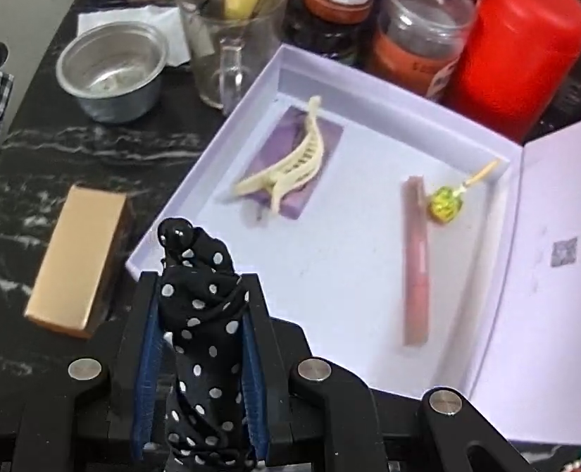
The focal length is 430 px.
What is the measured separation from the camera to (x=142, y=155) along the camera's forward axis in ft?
1.118

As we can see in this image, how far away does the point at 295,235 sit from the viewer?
32.1cm

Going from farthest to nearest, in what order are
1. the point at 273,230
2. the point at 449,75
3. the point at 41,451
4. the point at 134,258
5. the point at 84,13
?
the point at 84,13 → the point at 449,75 → the point at 273,230 → the point at 134,258 → the point at 41,451

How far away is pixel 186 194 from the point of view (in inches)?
10.98

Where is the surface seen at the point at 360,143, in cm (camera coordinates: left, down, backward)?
(-6.1, -7.7, -36.3)

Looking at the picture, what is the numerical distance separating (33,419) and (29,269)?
27.4 centimetres

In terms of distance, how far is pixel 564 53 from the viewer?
0.270 m

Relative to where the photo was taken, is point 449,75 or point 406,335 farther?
point 449,75

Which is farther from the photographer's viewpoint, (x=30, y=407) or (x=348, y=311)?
(x=348, y=311)

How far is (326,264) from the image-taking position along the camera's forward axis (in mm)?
315

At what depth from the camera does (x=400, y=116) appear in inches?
13.64

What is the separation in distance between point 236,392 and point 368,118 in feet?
0.975

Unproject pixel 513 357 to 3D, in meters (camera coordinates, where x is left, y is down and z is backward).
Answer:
(-0.131, 0.073, -0.221)

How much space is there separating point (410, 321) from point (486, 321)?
57 millimetres

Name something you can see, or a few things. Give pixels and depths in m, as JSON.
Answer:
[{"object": "dotted scrunchie", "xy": [205, 366], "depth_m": 0.109}, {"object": "lavender box", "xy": [208, 211], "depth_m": 0.321}]

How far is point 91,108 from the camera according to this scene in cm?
32.0

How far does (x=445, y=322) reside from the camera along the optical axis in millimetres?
305

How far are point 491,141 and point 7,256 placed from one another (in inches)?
15.68
